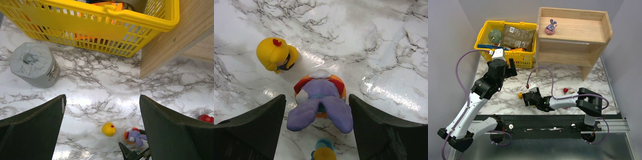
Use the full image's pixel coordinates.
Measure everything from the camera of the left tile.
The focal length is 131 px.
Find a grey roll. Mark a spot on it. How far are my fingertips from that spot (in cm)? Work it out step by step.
Where the fingertips would meet: pixel (102, 97), depth ≈ 14.9 cm
Grey roll: pixel (33, 65), depth ≈ 33.2 cm
Forward = object depth - fingertip depth = 33.2 - 14.9 = 18.3 cm
Right of the fingertips ≈ -18.3 cm
Down from the fingertips ≈ -6.1 cm
Total distance = sqrt(forward^2 + right^2 + down^2) = sqrt(18.3^2 + (-18.3)^2 + (-6.1)^2) = 26.6 cm
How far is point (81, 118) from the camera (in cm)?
42.4
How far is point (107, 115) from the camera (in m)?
0.438
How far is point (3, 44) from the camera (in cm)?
44.7
